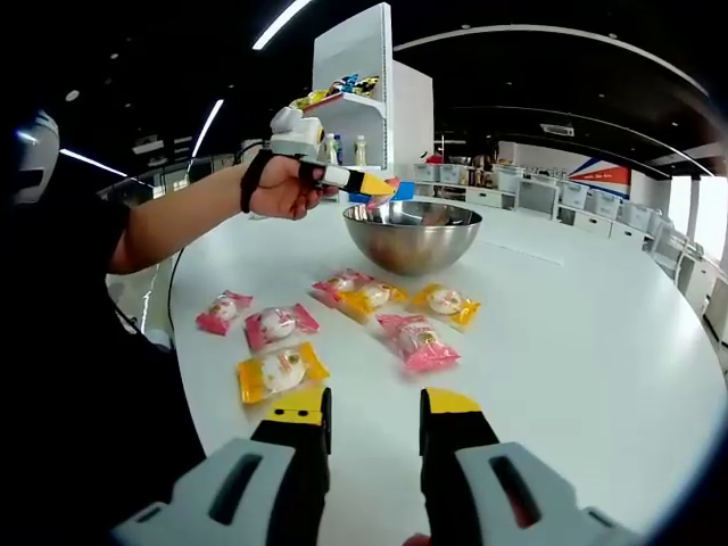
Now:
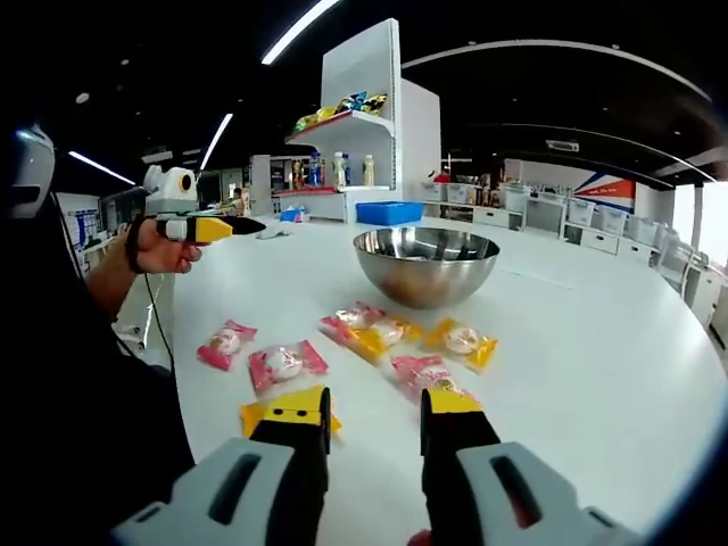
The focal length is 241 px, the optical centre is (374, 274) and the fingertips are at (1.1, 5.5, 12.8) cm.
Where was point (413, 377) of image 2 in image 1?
[398, 332]
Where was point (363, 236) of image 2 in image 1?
[352, 208]
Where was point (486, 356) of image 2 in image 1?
[468, 316]
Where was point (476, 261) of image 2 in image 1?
[458, 226]
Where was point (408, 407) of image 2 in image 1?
[393, 361]
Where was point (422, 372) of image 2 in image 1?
[406, 326]
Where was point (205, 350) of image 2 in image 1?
[203, 318]
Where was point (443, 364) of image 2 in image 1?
[426, 321]
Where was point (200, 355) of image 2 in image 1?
[199, 322]
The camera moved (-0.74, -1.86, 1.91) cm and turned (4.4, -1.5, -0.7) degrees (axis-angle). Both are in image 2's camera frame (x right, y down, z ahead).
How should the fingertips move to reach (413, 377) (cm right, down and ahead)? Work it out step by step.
Match in image 1: (398, 332)
Lens distortion: too large to triangulate
Depth by eye ≈ 18.5 cm
Right of the camera ≈ 3.2 cm
Down from the camera ≈ 8.6 cm
Offset = (right, down, depth) - fingertips = (3.2, 8.6, 18.5) - (1.1, 5.5, 12.8) = (2.1, 3.1, 5.7) cm
Between the fingers? no
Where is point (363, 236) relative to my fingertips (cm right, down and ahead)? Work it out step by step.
Match in image 1: (352, 208)
Lens distortion: small
Corrected for the turn = (352, 208) rotated by (-4.4, 1.5, 0.7) degrees = (359, 227)
Disparity in y = 227 - 236 = -9 px, too small to triangulate
Depth by eye ≈ 35.7 cm
Right of the camera = (x - centre x) * depth / focal length = (363 - 374) * 35.7 / 241 = -1.6 cm
Down from the camera = (y - centre y) * depth / focal length = (236 - 274) * 35.7 / 241 = -5.6 cm
Offset = (right, down, depth) - fingertips = (-1.6, -5.6, 35.7) - (1.1, 5.5, 12.8) = (-2.7, -11.1, 22.9) cm
Between the fingers? no
